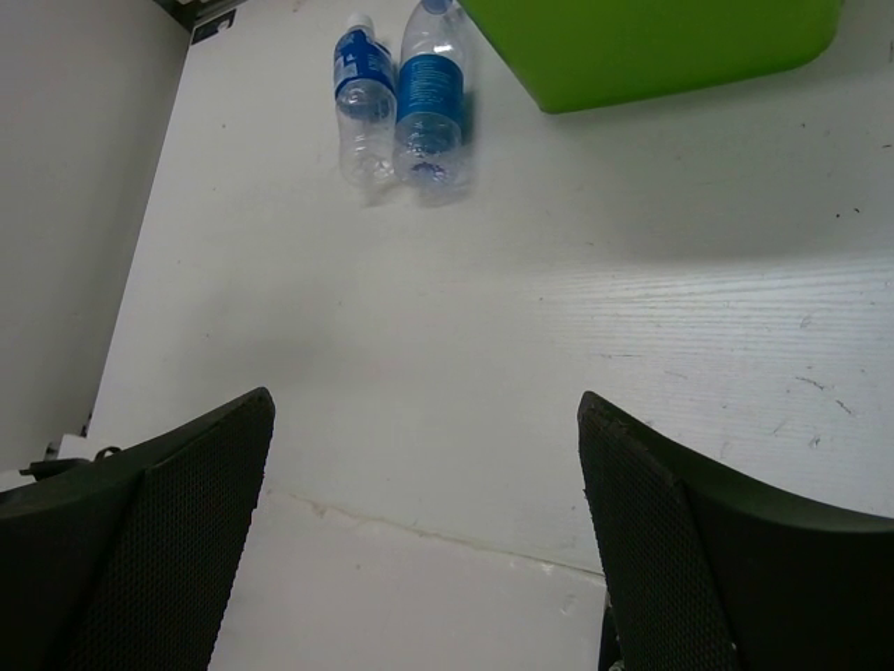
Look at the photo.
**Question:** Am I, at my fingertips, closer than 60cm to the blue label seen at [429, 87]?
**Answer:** yes

